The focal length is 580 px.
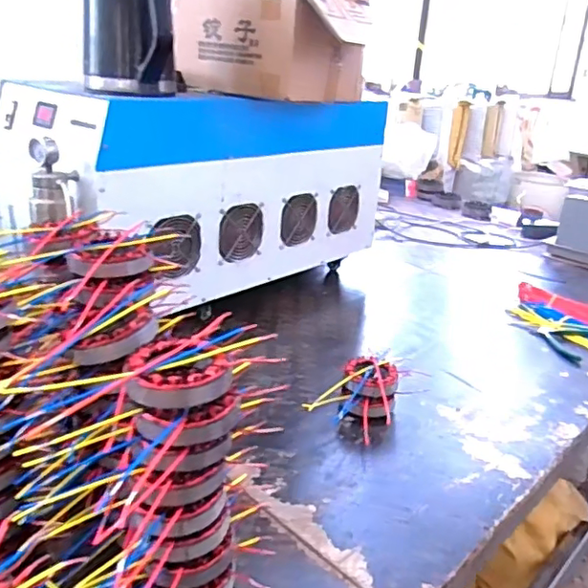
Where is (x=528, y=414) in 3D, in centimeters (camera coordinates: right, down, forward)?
(37.0, 18.9, 91.0)

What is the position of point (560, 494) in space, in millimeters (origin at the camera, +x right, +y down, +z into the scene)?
(567, 424, 1233)

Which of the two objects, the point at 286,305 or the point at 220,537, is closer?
the point at 220,537

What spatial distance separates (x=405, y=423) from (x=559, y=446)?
21.9 centimetres

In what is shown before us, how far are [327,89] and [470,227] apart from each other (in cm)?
100.4

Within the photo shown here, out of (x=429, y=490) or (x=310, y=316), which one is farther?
(x=310, y=316)

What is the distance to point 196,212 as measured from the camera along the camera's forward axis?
3.392ft

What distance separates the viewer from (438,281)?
1512 millimetres

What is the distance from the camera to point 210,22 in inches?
40.68

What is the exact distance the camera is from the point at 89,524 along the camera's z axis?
0.499 m

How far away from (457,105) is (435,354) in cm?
197.1

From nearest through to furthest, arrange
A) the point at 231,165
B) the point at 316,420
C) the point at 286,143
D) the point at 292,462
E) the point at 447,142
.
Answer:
the point at 292,462
the point at 316,420
the point at 231,165
the point at 286,143
the point at 447,142

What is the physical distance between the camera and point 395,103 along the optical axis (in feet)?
8.385

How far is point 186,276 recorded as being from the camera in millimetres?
1051

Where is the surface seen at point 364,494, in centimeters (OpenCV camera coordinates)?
(8.8, 24.7, 73.2)

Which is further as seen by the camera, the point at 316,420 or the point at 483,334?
the point at 483,334

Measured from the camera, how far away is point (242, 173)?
3.528ft

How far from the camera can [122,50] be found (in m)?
0.923

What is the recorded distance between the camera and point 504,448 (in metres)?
0.825

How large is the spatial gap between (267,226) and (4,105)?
51.9 centimetres

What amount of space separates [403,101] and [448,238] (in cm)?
102.1

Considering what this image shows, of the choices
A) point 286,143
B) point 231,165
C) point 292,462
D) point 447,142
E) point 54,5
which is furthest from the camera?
point 447,142

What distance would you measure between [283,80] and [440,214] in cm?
116.3
